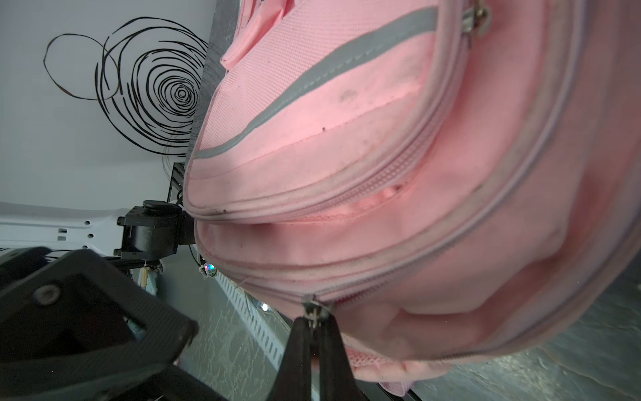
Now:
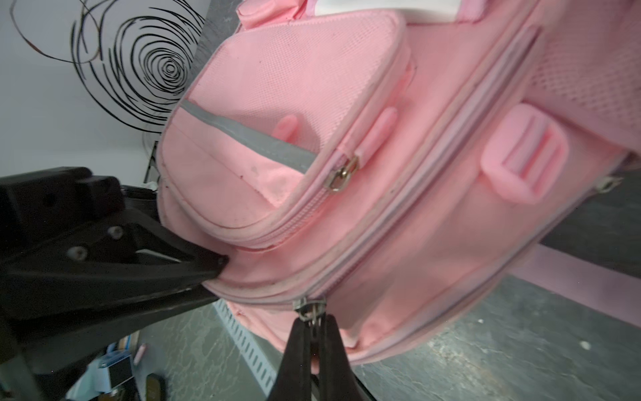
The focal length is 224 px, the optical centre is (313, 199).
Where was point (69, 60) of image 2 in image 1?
[95, 98]
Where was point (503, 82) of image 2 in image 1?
out of view
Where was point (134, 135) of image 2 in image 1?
[154, 157]
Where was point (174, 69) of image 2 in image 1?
[185, 94]
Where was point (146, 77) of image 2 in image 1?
[161, 104]
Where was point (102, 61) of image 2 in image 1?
[122, 95]
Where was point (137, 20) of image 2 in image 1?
[150, 54]
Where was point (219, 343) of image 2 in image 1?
[244, 347]
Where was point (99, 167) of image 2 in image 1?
[126, 193]
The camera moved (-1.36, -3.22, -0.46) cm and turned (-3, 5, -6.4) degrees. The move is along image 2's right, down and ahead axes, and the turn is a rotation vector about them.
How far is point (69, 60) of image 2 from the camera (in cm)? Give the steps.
Match in image 1: (95, 98)
Lens distortion: small, but non-square pixels can throw off triangulation
Depth by eye ≈ 45.7 cm
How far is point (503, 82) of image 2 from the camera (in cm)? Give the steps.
Match in image 1: out of view, so can't triangulate
Depth by eye ≈ 8.2 cm
